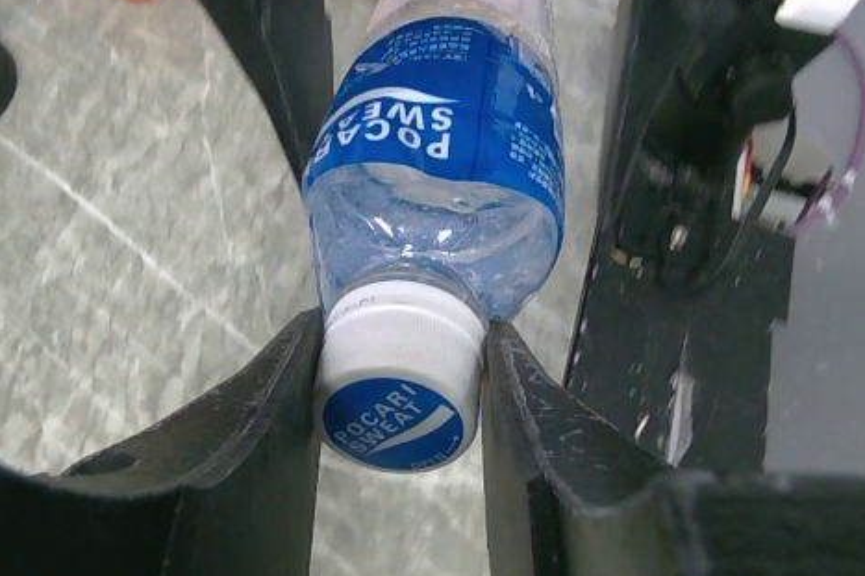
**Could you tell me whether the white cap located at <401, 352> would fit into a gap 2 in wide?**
Yes

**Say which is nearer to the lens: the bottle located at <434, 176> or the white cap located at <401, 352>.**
The white cap sits closer.

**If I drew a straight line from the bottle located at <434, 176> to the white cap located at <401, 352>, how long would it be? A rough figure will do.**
approx 4 cm

